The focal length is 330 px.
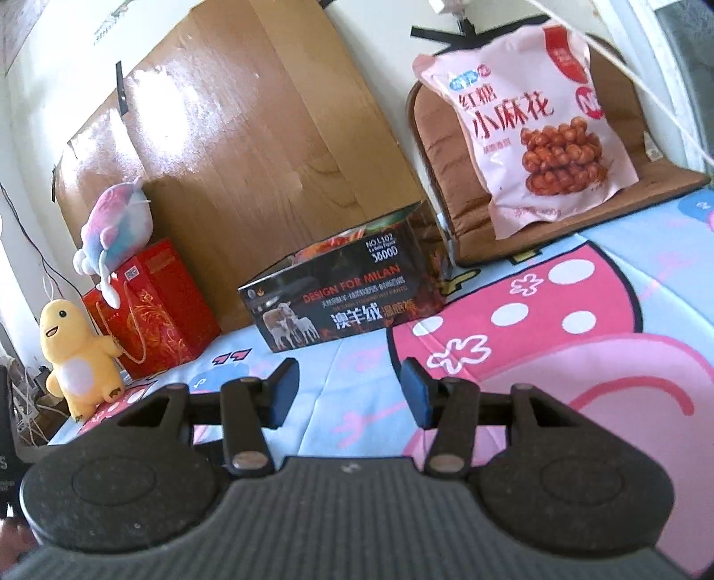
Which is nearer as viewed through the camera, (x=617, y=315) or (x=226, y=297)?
(x=617, y=315)

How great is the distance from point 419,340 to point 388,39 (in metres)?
0.40

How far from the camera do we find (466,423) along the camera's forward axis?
7.0 cm

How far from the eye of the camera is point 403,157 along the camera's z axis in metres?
0.43

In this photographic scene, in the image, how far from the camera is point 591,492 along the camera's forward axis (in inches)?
1.50

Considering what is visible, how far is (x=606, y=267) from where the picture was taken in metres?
0.20

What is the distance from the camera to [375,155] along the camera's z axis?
43.3 cm

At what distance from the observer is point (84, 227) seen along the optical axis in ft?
1.67

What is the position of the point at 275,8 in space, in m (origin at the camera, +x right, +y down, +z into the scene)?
(-0.107, -0.409, 0.356)

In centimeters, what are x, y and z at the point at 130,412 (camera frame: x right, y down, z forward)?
(-5.6, 3.3, 6.7)

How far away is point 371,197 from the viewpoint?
1.526ft

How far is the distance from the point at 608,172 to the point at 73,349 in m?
0.83

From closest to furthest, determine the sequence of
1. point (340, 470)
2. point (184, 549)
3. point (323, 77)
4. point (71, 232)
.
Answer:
point (184, 549), point (340, 470), point (323, 77), point (71, 232)

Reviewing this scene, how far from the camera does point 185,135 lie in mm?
464

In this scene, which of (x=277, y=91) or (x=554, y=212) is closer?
(x=554, y=212)

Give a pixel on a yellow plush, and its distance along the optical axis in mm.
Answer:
[75,356], 430 mm

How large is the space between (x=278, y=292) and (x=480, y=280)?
197 mm

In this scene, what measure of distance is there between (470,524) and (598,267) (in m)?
0.25
